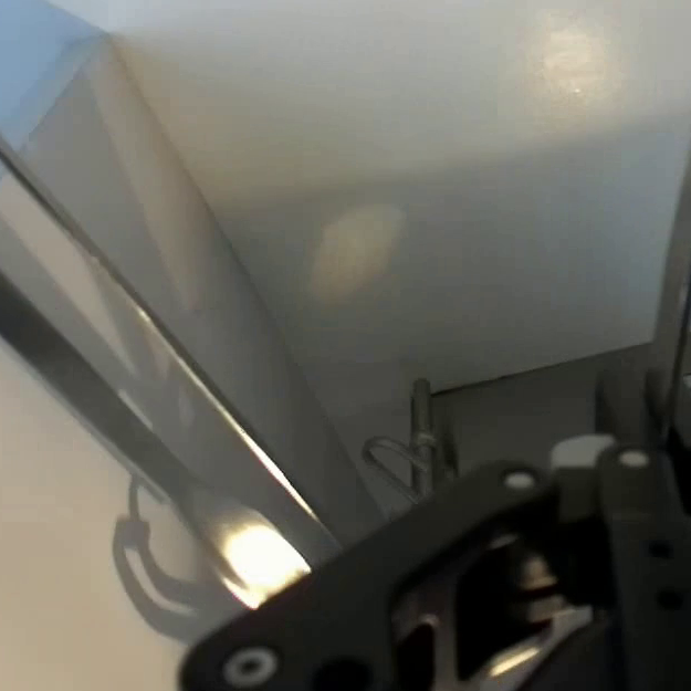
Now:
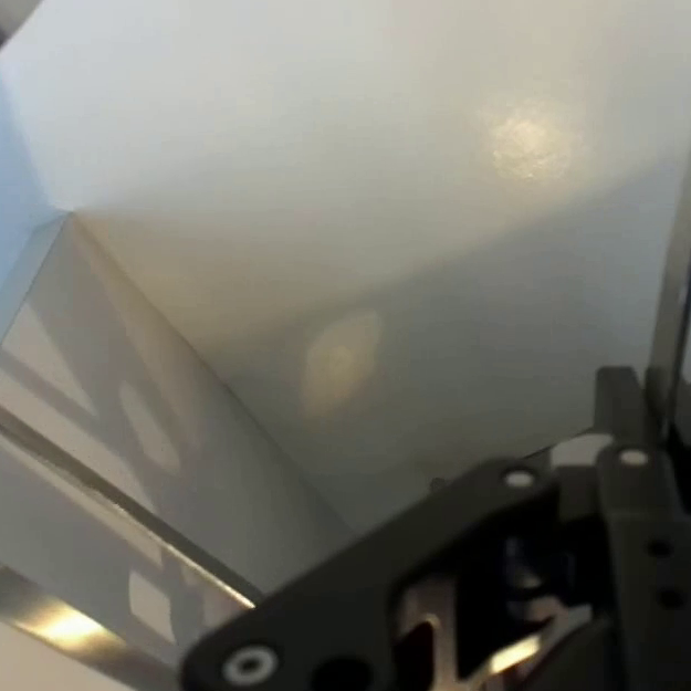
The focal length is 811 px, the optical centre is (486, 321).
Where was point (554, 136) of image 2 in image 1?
[610, 54]
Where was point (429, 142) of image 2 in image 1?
[483, 34]
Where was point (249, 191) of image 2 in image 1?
[292, 49]
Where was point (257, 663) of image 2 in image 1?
on the gripper
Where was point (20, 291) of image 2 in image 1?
[48, 98]
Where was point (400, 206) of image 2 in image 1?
[441, 95]
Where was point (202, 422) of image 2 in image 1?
[204, 275]
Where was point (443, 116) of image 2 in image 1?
[503, 10]
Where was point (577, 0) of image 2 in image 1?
out of view
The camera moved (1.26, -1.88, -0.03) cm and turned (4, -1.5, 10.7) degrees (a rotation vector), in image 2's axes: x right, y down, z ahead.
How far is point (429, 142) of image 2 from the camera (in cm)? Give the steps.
In image 1: (483, 34)
Lens distortion: small
Without the rotation = (483, 34) rotated by (-4, 1.5, -10.7) degrees = (457, 100)
Shift in y = 100 - 142 = -42 px
Pixels from centre = 100 - 321 = -221 px
Depth = (focal length · move down - pixels from centre · move ahead) / shift = (811 · (-1.88) - (-221) · (-0.03)) / (-42) = (-1524.68 - 6.63) / (-42) = -1531.31 / (-42) = 36.5 cm
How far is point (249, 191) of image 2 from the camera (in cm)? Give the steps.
In image 1: (292, 49)
Lens distortion: small
Without the rotation = (292, 49) rotated by (-4, 1.5, -10.7) degrees = (277, 149)
Shift in y = 149 - 191 = -42 px
Pixels from centre = 149 - 321 = -172 px
Depth = (focal length · move down - pixels from centre · move ahead) / shift = (811 · (-1.88) - (-172) · (-0.03)) / (-42) = (-1524.68 - 5.16) / (-42) = -1529.84 / (-42) = 36.4 cm
